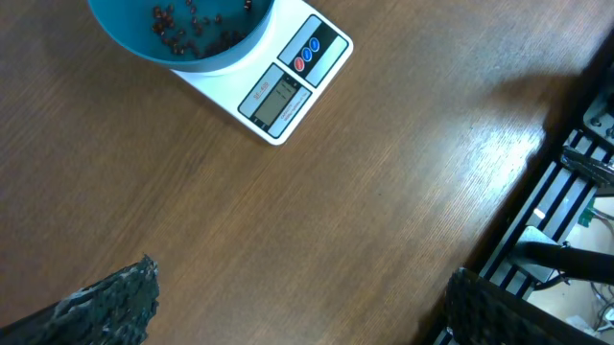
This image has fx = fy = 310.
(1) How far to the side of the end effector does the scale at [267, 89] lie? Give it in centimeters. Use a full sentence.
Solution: I need to move sideways to line up with the scale at [267, 89], and the move is 4.5 cm to the left.
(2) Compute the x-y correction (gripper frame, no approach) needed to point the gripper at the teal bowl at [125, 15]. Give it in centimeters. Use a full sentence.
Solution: Aligning the claw with the teal bowl at [125, 15] in the tool frame takes 17.5 cm to the left and 7.7 cm up.
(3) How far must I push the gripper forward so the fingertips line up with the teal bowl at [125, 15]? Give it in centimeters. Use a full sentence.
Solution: The teal bowl at [125, 15] lies ahead of the gripper tips, along the gripper axis, by 26.0 cm.
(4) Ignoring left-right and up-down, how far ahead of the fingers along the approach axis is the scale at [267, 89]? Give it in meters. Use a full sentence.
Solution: Moving straight along its axis, the tool tip reaches the level of the scale at [267, 89] after 0.279 m.
